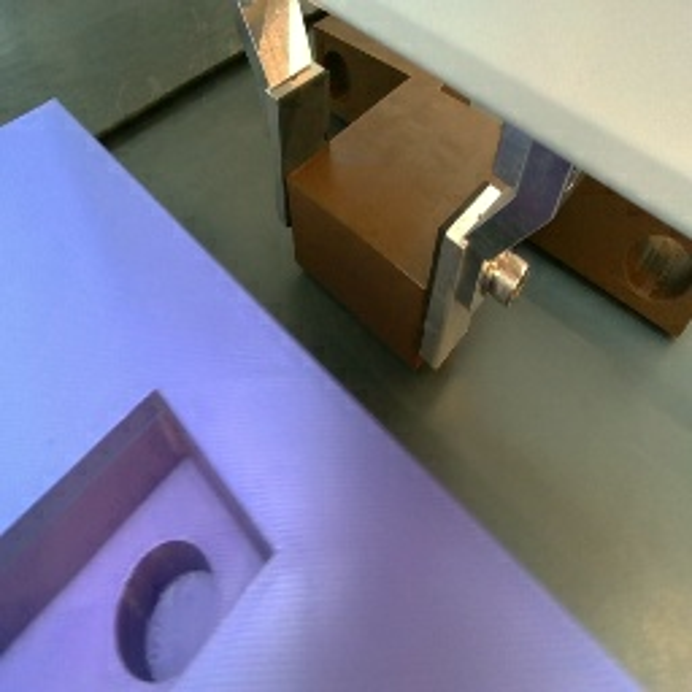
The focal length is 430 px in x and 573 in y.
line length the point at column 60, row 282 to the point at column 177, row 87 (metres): 0.171
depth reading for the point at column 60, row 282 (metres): 0.093
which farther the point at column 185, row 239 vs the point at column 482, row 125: point at column 482, row 125
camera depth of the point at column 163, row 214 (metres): 0.103
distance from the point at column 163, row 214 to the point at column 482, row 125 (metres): 0.126
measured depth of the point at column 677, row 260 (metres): 0.158
